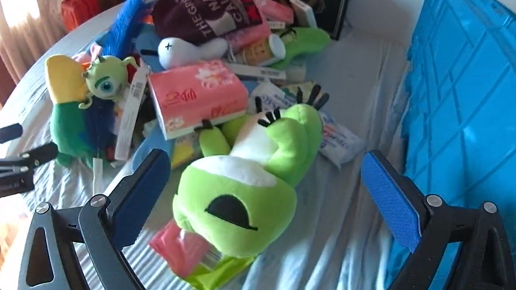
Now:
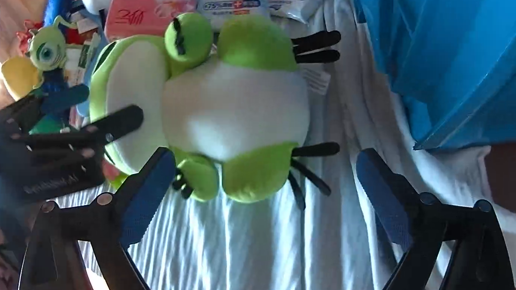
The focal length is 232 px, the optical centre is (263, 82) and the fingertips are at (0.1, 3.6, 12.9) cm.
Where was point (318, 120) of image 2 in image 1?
[315, 257]
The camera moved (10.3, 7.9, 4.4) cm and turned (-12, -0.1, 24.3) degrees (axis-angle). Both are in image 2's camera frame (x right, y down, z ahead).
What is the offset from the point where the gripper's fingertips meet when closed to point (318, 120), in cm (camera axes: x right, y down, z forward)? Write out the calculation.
In image 1: (315, 257)
Lens distortion: too large to triangulate
Estimated depth: about 21.8 cm
Right of the camera: about 5.3 cm
Down from the camera: about 3.7 cm
From the fingertips = (right, down, depth) - fingertips = (5.3, 3.7, 21.8) - (0.1, 3.6, 12.9) = (5.2, 0.1, 8.9) cm
Between the fingers? no
